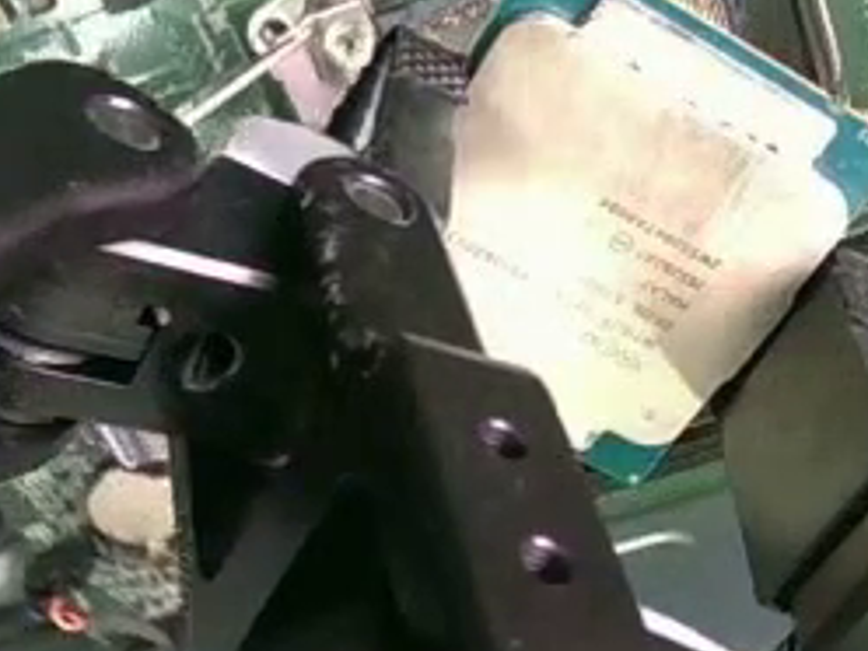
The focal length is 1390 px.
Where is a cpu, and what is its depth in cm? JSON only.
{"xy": [642, 232], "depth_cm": 15.0}
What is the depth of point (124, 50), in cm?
24.1
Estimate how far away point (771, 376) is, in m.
0.155
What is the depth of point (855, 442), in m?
0.136
